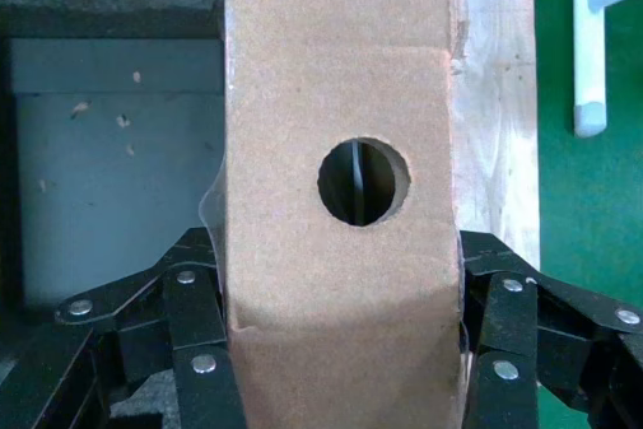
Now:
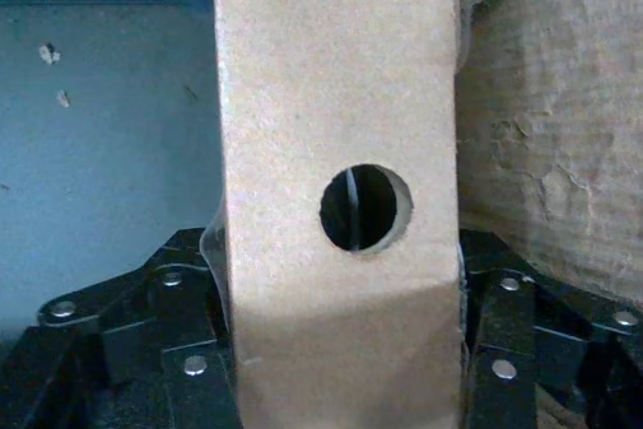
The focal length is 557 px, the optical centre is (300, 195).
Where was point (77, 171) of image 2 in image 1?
[136, 195]
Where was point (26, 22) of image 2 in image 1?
[110, 103]
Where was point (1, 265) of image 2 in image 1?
[86, 253]
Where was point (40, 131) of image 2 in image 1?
[115, 169]
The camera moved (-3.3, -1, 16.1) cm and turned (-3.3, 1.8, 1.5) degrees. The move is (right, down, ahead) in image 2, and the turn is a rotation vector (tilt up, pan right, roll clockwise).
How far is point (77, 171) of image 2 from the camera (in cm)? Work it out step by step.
Match in image 1: (136, 195)
Lens distortion: small
With the camera's turn undone = (136, 195) rotated by (3.3, -1.8, -1.5) degrees = (116, 167)
Shift in x = 116 - 77 = 39 px
Pixels from centre = 116 - 300 = -184 px
Depth = (focal length · move right - pixels from centre · move ahead) / shift = (557 · (-3.3) - (-184) · 16.1) / 39 = (-1838.1 - (-2962.4)) / 39 = 1124.3 / 39 = 28.8 cm
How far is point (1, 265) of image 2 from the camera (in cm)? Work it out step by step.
Match in image 1: (86, 253)
Lens distortion: small
With the camera's turn undone = (86, 253) rotated by (3.3, -1.8, -1.5) degrees = (68, 227)
Shift in x = 68 - 1 = 67 px
Pixels from centre = 68 - 300 = -232 px
Depth = (focal length · move right - pixels from centre · move ahead) / shift = (557 · (-3.3) - (-232) · 16.1) / 67 = (-1838.1 - (-3735.2)) / 67 = 1897.1 / 67 = 28.3 cm
